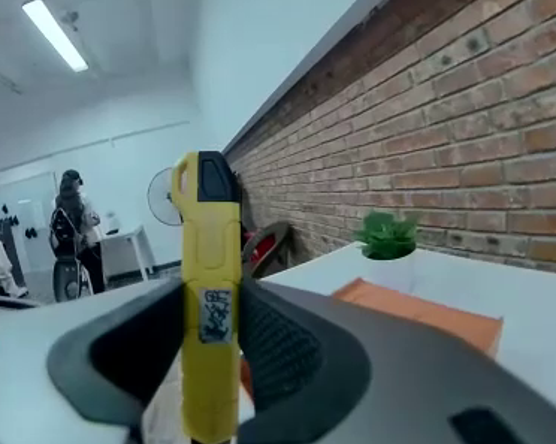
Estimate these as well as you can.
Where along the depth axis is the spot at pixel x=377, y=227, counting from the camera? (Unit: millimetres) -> It's about 478 mm away.
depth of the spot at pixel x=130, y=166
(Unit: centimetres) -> Its depth is about 275.9 cm.
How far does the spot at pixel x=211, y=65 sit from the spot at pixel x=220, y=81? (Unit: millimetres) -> I get 303 mm.
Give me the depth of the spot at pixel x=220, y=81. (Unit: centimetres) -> Around 169.6 cm.
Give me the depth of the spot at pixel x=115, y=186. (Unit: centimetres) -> About 271.6 cm.
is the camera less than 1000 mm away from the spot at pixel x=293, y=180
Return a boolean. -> False
